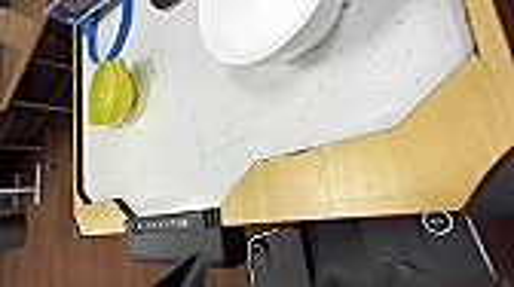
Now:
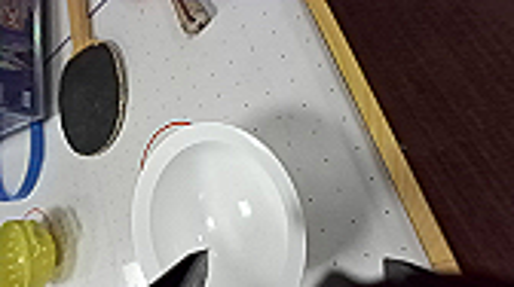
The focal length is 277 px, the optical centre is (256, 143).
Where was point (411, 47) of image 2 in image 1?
out of view
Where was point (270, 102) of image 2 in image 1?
out of view
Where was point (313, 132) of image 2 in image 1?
out of view
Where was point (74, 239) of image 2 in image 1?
[149, 83]
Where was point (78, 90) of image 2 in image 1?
out of view
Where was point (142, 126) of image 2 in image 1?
out of view
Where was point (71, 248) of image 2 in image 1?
[145, 91]
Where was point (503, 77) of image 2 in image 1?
out of view
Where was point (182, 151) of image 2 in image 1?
out of view
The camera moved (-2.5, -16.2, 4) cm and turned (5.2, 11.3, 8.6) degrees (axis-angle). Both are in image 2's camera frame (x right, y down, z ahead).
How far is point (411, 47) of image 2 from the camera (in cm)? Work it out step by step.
In image 1: out of view, so can't triangulate
Estimated depth ≈ 85.3 cm
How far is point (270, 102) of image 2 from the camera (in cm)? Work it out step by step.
In image 1: out of view, so can't triangulate
Estimated depth ≈ 24.1 cm
